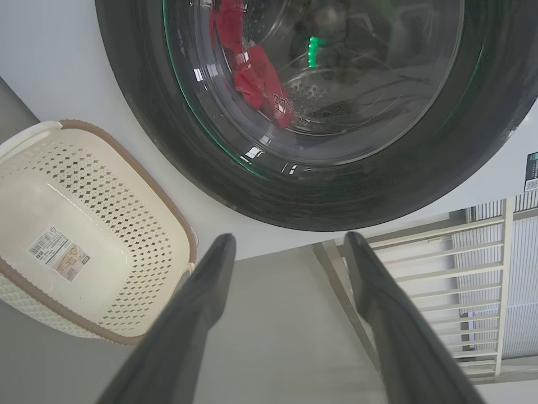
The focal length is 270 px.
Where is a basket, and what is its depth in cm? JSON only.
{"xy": [66, 232], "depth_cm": 43.0}
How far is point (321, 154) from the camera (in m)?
0.404
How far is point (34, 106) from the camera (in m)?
0.408
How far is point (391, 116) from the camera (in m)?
0.373
